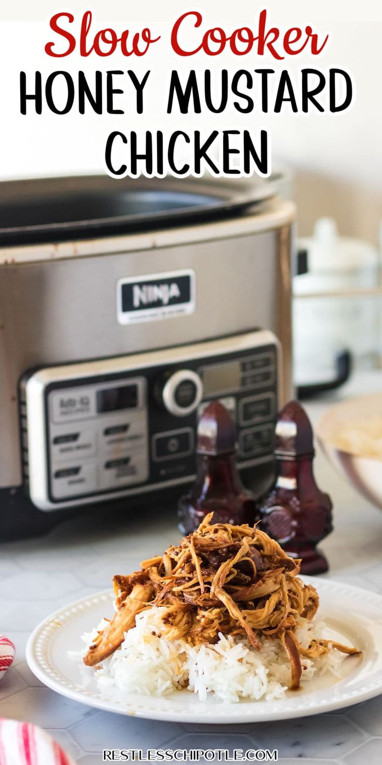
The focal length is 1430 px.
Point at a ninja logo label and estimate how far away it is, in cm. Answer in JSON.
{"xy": [155, 296], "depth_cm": 110.4}
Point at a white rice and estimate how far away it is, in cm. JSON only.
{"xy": [205, 663], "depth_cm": 84.1}
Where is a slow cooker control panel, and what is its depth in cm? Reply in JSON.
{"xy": [141, 418], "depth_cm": 110.4}
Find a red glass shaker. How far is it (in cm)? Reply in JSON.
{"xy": [296, 494], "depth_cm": 104.7}
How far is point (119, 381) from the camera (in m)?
1.09
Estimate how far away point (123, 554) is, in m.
1.10
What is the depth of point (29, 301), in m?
1.05
